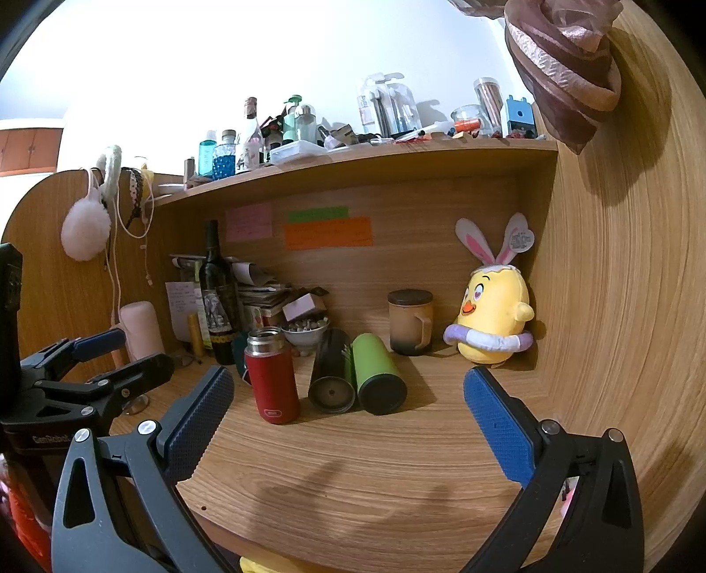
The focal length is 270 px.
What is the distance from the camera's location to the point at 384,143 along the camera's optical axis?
32.7 centimetres

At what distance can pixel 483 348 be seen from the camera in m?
0.378

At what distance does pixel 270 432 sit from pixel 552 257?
0.481 m

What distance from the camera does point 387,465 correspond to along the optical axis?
253 mm

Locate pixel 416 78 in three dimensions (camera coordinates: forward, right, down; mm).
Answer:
(469, 157, -492)

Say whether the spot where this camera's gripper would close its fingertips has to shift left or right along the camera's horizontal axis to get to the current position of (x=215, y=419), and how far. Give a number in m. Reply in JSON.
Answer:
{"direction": "left", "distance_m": 0.052}

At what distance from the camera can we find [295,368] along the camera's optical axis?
50.7 cm

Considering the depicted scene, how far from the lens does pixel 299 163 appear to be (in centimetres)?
35.5

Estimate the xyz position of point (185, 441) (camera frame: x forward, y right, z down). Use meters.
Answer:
(0.065, -0.051, 0.047)

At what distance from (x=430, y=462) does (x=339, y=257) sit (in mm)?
458

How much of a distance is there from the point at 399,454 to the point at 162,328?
22.77 inches

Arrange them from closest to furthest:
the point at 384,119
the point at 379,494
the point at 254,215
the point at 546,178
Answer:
the point at 379,494 < the point at 546,178 < the point at 384,119 < the point at 254,215

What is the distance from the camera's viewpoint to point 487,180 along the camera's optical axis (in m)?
0.474

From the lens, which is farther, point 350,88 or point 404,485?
point 350,88

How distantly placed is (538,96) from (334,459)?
16.60 inches

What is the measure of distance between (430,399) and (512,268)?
261 millimetres

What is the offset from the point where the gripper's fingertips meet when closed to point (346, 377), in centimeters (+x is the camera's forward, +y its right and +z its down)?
(23.5, -0.4, 8.0)

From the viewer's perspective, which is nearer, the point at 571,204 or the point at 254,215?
the point at 571,204

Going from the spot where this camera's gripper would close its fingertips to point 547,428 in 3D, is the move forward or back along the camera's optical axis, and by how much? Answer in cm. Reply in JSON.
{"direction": "back", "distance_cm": 6.8}

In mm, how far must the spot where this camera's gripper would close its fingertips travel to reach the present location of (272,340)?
216

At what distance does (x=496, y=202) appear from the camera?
0.482m

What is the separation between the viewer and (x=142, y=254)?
18.84 inches

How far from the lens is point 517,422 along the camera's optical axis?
66 mm

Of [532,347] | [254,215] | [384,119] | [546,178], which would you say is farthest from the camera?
[254,215]

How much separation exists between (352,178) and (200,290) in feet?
1.259

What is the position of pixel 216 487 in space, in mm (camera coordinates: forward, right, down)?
(213, -142, 211)
